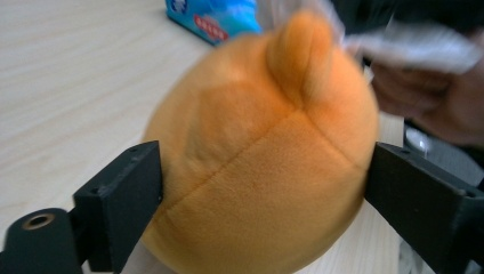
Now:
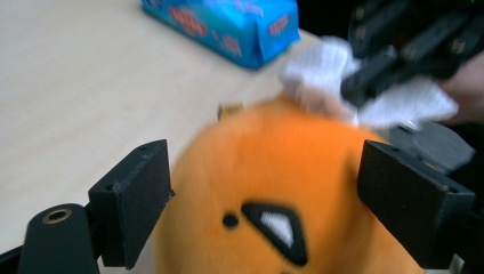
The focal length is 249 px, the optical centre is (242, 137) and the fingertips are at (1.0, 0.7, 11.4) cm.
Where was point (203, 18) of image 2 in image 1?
[226, 26]
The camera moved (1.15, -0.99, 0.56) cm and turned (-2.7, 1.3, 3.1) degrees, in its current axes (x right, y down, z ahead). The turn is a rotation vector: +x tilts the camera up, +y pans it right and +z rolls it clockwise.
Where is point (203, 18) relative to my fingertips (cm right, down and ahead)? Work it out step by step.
In image 1: (226, 26)
Lens distortion: small
Without the rotation = (226, 26) rotated by (2.7, -1.3, -3.1) degrees = (213, 13)
Parallax in x = 213 - 203 = 10 px
Pixels from centre = 213 - 242 = -29 px
Depth = (focal length · move right - pixels from centre · move ahead) / parallax = (249 · 1.15 - (-29) · 0.56) / 10 = (286.35 - (-16.24)) / 10 = 302.59 / 10 = 30.3 cm
Right of the camera = (x - centre x) · depth / focal length = (203 - 242) · 30.3 / 249 = -4.7 cm
Down from the camera = (y - centre y) · depth / focal length = (18 - 137) · 30.3 / 249 = -14.5 cm
From the fingertips = (right, down, depth) - fingertips = (-4.7, -14.5, 30.3) - (1.0, 0.7, 11.4) = (-5.7, -15.2, 18.9) cm
Would closing now pinch that exact spot? no
